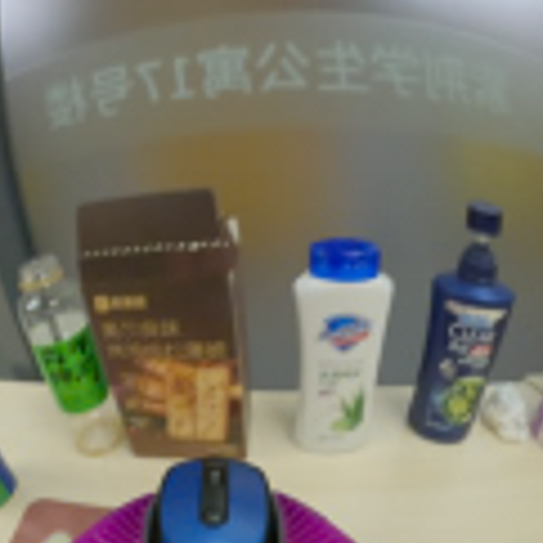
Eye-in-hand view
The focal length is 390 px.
Q1. Q: distance between point (78,504) and point (2,536) (metres)?
A1. 0.091 metres

Q2. distance point (141,181) and point (56,208)
I need it in metres.
A2. 0.134 metres

Q3. Is point (141,181) more in the foreground than point (177,536)? Answer yes or no.
A3. No

